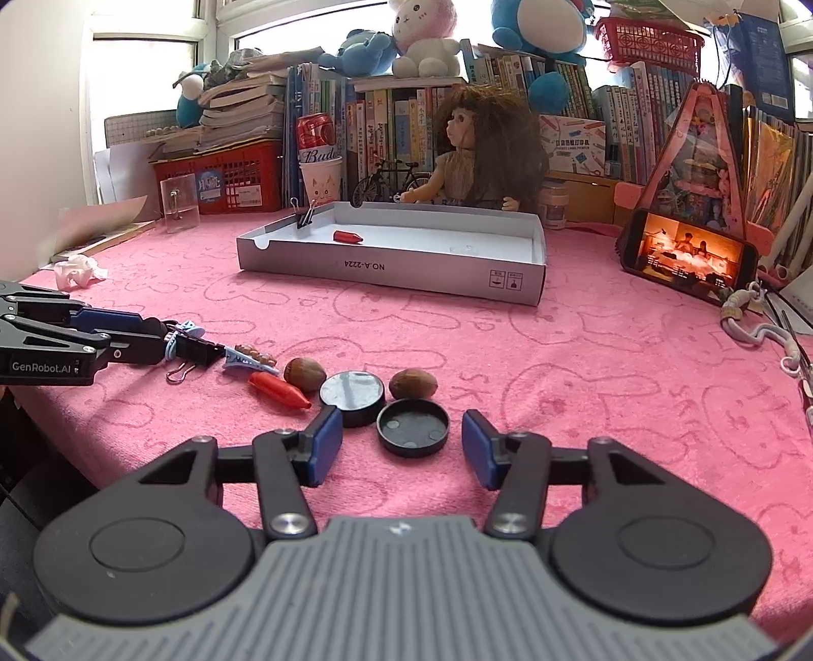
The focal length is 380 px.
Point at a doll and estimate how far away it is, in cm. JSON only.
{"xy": [492, 161], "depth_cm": 47.8}
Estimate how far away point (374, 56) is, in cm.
61.6
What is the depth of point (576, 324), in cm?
27.0
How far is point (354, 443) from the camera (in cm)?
16.9
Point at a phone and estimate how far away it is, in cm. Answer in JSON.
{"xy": [692, 260], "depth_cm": 32.7}
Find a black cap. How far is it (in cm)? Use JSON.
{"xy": [413, 427], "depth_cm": 17.3}
